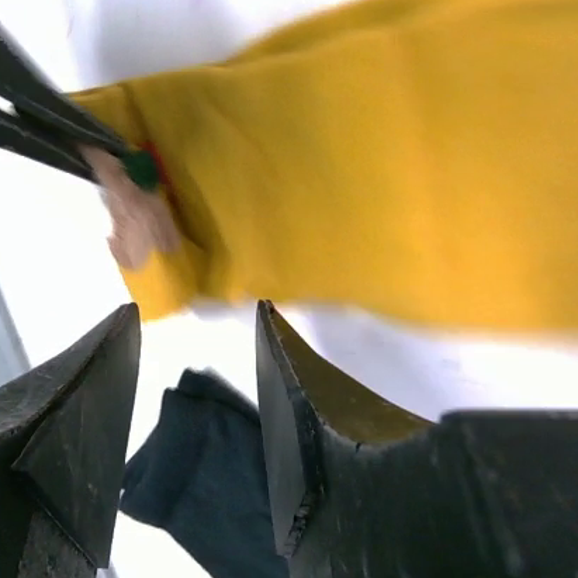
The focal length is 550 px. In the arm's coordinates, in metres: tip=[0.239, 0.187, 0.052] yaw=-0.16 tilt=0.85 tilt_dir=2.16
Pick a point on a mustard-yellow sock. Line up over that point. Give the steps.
Mustard-yellow sock: pixel (426, 153)
Going straight down, the gripper lands at: (275, 277)
Error right in the image ≈ 0.044 m
Error up in the image ≈ 0.044 m
Image right, in the arm's axes = (cos(yaw), sin(yaw)) = (cos(-0.16), sin(-0.16)) = (0.987, -0.159)
Image up, in the arm's axes = (-sin(yaw), cos(yaw)) = (0.159, 0.987)
Move = error right × image right + error up × image up = 0.044 × (0.987, -0.159) + 0.044 × (0.159, 0.987) = (0.050, 0.036) m
Goal = tip + move = (0.239, 0.187) + (0.050, 0.036) = (0.289, 0.223) m
Length of the move = √(0.050² + 0.036²) = 0.062 m
Lined up already (within 0.02 m)? 0.062 ≥ 0.02, so no
